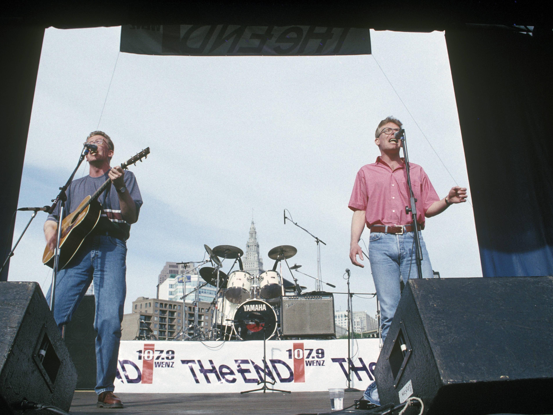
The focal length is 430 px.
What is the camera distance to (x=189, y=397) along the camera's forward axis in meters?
4.03

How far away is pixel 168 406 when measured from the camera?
113 inches

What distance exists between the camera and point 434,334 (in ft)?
4.64

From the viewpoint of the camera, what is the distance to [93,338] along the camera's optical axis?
5.00m

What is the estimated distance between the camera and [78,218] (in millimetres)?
2853

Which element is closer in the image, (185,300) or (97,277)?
(97,277)

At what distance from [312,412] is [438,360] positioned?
1.23m

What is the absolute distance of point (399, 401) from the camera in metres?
1.78

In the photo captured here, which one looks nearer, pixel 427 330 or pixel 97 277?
pixel 427 330

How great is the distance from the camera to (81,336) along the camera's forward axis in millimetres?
4976

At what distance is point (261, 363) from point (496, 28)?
14.1 ft

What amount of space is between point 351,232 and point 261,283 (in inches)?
230

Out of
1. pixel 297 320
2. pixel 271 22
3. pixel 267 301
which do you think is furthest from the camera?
pixel 267 301

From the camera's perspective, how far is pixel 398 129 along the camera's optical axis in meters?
2.99

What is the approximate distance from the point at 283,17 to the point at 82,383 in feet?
14.5

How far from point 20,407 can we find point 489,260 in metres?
3.27

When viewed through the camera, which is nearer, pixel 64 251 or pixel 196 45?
pixel 64 251

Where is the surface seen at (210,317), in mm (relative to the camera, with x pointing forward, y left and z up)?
(10647, 1652, -2750)

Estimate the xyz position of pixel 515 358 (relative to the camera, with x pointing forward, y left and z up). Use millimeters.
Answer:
(1325, -744, -468)

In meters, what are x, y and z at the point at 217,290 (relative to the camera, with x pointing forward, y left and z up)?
(8.42, 1.17, -1.63)

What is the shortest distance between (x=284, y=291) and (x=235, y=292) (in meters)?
1.03

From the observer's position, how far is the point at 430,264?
107 inches

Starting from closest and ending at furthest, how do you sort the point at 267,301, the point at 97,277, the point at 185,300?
1. the point at 97,277
2. the point at 267,301
3. the point at 185,300
